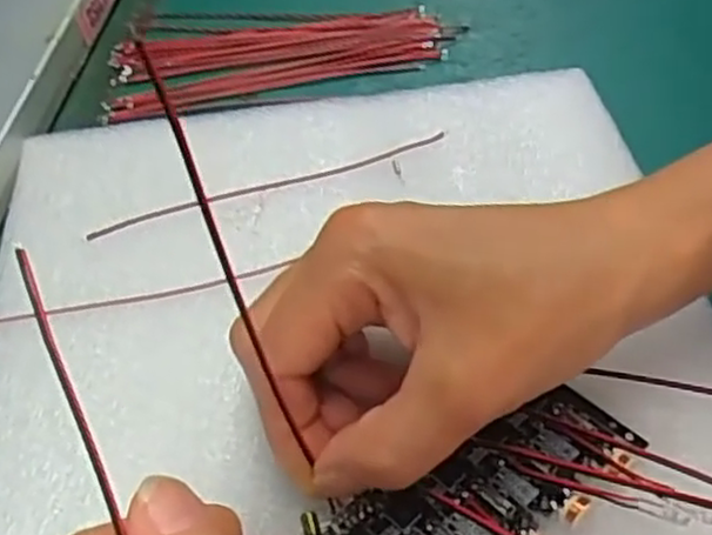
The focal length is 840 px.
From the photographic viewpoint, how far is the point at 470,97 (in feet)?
1.06

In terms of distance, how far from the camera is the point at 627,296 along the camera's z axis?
0.18m

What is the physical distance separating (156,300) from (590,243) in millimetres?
137

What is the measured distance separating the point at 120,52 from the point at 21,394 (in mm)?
186

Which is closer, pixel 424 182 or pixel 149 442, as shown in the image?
pixel 149 442

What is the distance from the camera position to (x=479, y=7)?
0.39m

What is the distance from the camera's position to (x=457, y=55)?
359 mm

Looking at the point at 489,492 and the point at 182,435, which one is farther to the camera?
the point at 182,435

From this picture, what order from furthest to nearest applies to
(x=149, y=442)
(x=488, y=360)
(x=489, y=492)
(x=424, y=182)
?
(x=424, y=182) > (x=149, y=442) > (x=489, y=492) > (x=488, y=360)

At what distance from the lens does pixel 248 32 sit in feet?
1.22

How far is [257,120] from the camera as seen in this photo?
0.32 meters

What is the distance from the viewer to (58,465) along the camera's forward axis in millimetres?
225

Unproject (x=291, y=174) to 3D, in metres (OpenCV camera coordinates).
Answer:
(-0.023, -0.033, 0.297)

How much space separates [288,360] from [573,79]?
0.19m

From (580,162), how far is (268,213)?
0.361ft

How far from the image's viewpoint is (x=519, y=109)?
31.3 cm

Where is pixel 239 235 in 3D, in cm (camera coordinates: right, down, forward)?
(-3.9, -1.1, 28.0)

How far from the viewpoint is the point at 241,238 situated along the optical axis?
0.28 m

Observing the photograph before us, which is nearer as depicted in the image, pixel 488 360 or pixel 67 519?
pixel 488 360

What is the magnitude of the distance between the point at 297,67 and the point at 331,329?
0.633ft

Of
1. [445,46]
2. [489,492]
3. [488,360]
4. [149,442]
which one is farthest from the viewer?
[445,46]

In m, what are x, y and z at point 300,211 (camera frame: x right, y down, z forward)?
(-0.019, -0.019, 0.286)

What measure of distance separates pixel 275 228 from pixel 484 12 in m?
0.17
